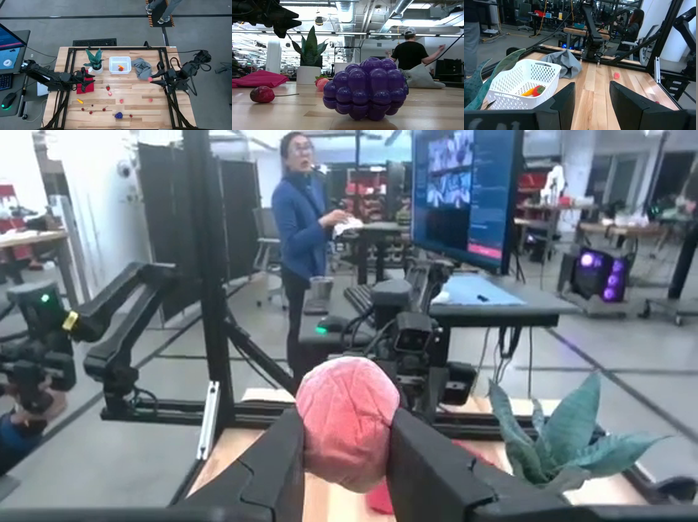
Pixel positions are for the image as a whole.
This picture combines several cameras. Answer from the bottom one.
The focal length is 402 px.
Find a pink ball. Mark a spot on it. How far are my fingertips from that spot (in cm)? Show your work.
Where the fingertips would meet: at (343, 422), depth: about 10.9 cm
Pink ball: at (346, 424), depth: about 10.0 cm
Ahead = object depth - fingertip depth = 10.0 - 10.9 = -0.9 cm
Right of the fingertips: about 0.0 cm
Down from the fingertips: about -0.1 cm
Distance = sqrt(ahead^2 + right^2 + down^2) = sqrt((-0.9)^2 + 0.0^2 + (-0.1)^2) = 0.9 cm
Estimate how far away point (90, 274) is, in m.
4.00
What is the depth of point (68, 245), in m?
3.92
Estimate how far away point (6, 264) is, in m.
3.60
